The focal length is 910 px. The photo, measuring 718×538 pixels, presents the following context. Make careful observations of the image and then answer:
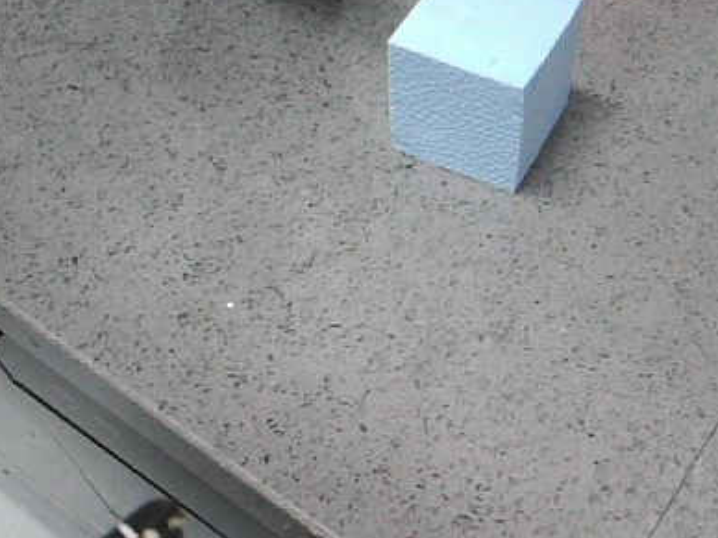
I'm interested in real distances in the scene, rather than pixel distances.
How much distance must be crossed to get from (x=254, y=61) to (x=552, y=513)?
10.17 inches

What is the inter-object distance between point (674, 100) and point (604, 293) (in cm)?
11.8

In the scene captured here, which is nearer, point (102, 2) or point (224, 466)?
point (224, 466)

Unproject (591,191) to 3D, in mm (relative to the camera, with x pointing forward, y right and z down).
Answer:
(386, 100, -33)

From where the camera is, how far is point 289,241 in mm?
379

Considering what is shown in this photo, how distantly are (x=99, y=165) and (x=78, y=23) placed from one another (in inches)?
3.87

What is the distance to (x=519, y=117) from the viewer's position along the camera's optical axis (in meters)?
0.35

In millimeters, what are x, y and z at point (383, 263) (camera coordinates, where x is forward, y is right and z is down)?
(369, 10, -2)

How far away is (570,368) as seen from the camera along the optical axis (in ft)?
1.10

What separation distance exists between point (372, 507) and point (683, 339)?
135mm

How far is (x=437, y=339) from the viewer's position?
346mm

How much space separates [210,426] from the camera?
0.33m

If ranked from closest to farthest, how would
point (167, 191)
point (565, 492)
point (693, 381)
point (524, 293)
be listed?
1. point (565, 492)
2. point (693, 381)
3. point (524, 293)
4. point (167, 191)

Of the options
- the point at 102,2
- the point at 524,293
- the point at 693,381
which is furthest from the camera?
the point at 102,2

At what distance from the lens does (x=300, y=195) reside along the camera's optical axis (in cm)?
39.4

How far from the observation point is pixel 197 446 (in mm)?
328

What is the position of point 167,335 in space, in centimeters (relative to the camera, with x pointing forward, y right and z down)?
(35.5, -7.2, 2.6)

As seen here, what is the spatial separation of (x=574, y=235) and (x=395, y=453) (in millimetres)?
122

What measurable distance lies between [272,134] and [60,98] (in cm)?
10.0

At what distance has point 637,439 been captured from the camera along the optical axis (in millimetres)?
315

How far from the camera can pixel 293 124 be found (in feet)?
1.38

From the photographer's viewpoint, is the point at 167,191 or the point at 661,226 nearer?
the point at 661,226

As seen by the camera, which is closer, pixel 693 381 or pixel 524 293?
pixel 693 381
